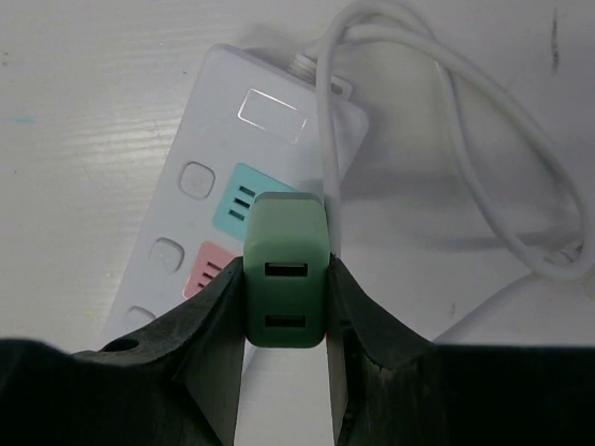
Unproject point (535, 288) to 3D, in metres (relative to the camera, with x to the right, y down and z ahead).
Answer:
(0.120, 0.033, 0.210)

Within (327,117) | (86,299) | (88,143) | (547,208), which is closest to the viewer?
(327,117)

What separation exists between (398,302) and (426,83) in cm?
11.1

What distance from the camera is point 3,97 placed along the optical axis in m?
0.23

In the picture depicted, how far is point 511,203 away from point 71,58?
0.23m

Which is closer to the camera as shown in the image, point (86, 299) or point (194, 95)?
point (194, 95)

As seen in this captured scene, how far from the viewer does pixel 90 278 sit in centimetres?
24.8

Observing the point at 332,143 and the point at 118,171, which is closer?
the point at 332,143

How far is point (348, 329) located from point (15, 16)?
240 mm

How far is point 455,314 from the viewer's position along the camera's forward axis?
219mm

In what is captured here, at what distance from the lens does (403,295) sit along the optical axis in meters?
0.22

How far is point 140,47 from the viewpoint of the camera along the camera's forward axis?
8.22 inches

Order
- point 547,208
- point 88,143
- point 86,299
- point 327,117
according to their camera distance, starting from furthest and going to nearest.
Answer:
point 86,299, point 88,143, point 547,208, point 327,117

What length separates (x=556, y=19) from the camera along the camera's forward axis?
0.18 meters

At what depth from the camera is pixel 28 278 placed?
0.26m

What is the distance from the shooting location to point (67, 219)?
0.24 meters

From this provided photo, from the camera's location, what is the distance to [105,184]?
0.23 metres

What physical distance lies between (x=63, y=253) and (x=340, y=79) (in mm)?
185

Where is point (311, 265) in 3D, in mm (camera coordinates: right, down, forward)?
(4, 13, 129)

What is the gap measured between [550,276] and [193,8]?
0.22 m

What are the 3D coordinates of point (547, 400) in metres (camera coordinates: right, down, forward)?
(0.019, 0.014, 0.032)

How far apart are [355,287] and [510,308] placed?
0.14 m

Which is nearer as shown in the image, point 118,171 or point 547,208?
point 547,208
